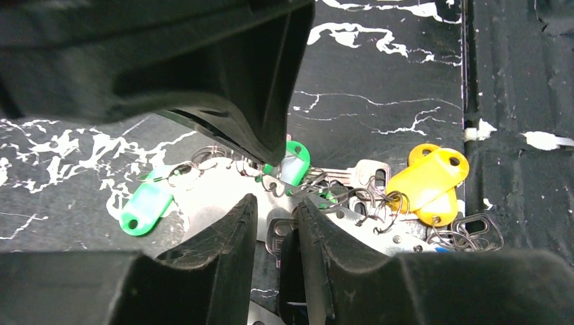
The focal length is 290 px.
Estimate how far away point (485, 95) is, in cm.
18.4
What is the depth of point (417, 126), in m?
0.180
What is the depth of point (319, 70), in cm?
20.8
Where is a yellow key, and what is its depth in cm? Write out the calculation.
Location: (425, 181)
Opposite edges: (416, 161), (439, 195)
Size in pixels = sqrt((439 - 416)^2 + (195 - 161)^2) = 41 px
Physical size ≈ 2.2 cm
Distance from the camera = focal length * physical size / size in pixels = 290 * 2.2 / 41 = 15.6 cm
